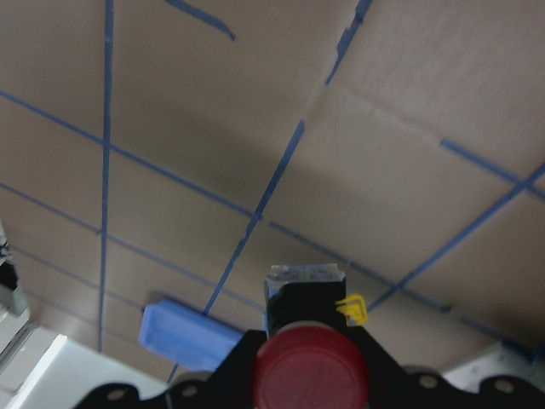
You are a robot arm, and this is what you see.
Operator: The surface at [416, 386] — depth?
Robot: The camera sees the surface at [416, 386] at a depth of 11.0 cm.
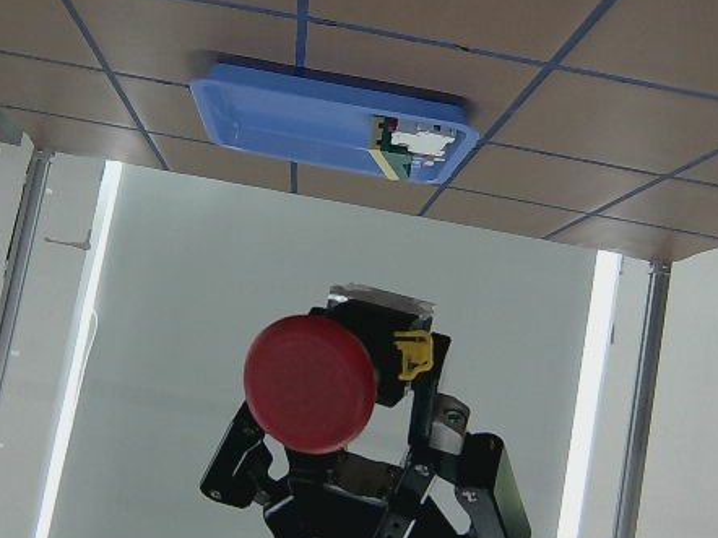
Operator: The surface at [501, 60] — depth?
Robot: The camera sees the surface at [501, 60] at a depth of 73.1 cm.
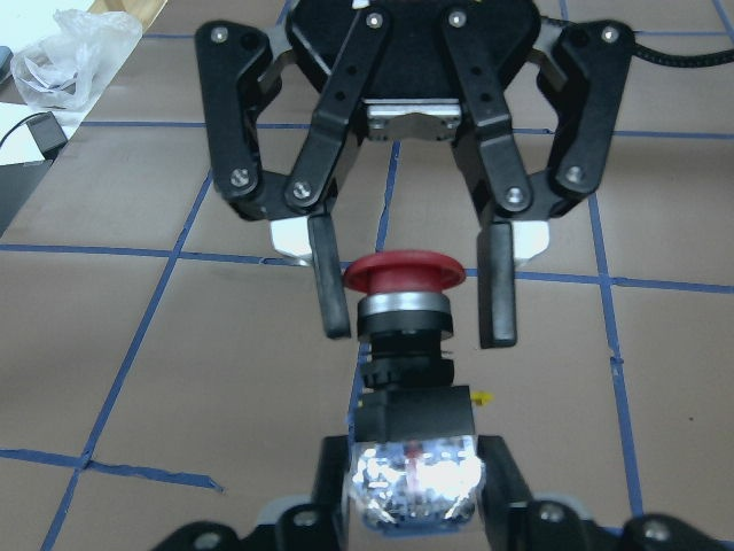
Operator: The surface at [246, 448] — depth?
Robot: The camera sees the surface at [246, 448] at a depth of 47.3 cm.
